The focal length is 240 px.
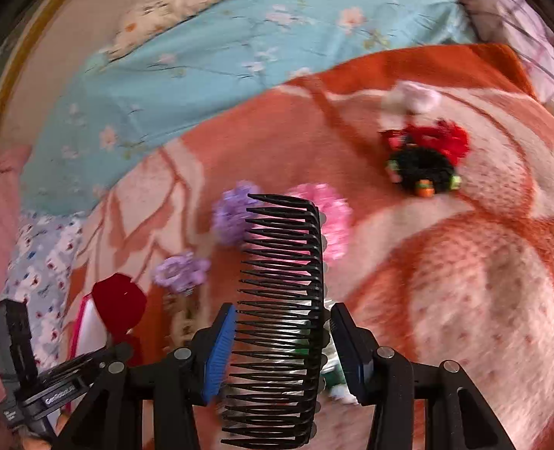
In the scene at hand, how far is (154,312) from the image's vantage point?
0.967ft

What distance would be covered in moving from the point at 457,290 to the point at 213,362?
164mm

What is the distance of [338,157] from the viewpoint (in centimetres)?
26.2

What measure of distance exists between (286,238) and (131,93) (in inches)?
19.16

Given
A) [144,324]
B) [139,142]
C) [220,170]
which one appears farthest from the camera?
[139,142]

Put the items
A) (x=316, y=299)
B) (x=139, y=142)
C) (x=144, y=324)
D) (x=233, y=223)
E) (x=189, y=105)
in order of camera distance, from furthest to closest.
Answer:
(x=139, y=142)
(x=189, y=105)
(x=144, y=324)
(x=233, y=223)
(x=316, y=299)

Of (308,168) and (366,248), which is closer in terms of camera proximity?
(366,248)

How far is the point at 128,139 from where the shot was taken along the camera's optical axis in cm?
44.1

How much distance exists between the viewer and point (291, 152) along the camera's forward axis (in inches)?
12.31

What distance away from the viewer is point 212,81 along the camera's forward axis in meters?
0.393

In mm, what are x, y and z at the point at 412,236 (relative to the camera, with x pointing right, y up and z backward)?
(111, -7, -170)

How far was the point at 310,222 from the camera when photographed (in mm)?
131

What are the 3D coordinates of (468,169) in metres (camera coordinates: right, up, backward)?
(0.188, 0.061, -0.172)

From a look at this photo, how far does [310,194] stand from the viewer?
20.1 centimetres

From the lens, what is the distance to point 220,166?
39.0 centimetres

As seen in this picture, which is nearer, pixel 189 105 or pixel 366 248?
pixel 366 248

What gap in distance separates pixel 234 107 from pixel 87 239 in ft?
1.828

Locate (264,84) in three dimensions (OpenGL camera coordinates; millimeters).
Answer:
(-27, 278, -406)

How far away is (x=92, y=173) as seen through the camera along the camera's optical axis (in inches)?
18.72

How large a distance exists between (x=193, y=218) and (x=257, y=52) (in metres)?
0.340

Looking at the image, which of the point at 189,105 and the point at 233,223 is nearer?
the point at 233,223

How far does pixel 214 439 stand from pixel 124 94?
0.585 m

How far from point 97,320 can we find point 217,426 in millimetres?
362
